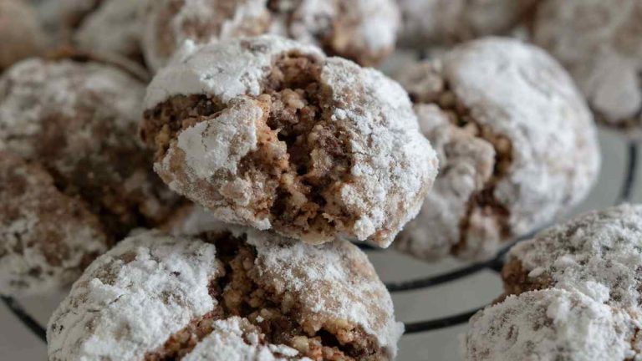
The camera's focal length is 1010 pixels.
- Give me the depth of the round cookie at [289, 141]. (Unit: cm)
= 15.2
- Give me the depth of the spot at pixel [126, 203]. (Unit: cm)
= 17.2
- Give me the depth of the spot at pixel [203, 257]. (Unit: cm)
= 15.3
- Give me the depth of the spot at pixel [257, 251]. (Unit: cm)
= 15.3
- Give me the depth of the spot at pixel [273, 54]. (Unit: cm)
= 15.9
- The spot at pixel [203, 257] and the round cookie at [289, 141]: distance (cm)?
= 2.2
